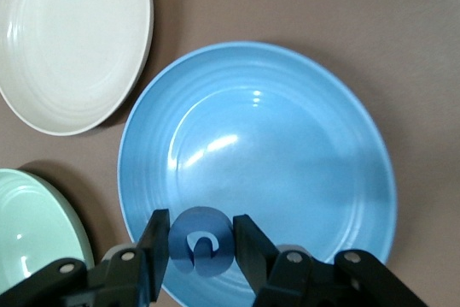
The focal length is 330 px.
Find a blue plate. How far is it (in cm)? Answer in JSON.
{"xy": [244, 127], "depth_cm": 24.3}
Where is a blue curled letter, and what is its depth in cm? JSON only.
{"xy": [210, 262], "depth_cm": 14.2}
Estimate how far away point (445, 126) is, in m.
0.197
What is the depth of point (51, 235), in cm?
32.8
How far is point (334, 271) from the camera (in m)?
0.105
